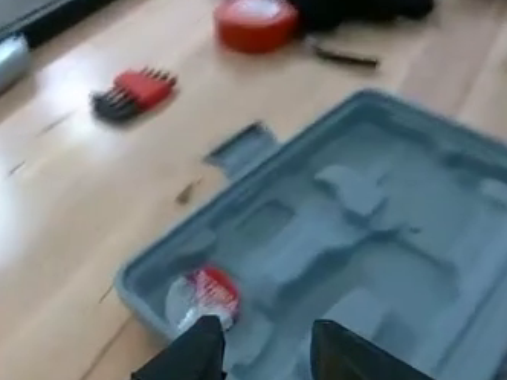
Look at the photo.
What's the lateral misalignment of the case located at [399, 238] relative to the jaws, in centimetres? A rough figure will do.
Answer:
Estimate: 8 cm to the right.
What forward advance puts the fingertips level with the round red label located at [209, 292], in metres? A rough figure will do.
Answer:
0.10 m in the pointing direction.
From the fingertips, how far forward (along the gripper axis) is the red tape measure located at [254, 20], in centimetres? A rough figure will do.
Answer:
32 cm forward.
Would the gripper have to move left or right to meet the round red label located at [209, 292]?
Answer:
It's left for the round red label located at [209, 292].
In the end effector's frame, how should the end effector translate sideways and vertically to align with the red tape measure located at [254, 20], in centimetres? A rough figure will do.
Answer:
The in-plane displacement from the gripper axis to the red tape measure located at [254, 20] amounts to 1 cm to the right and 10 cm up.
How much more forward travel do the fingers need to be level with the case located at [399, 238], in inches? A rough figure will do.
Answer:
I'd say 5 in.
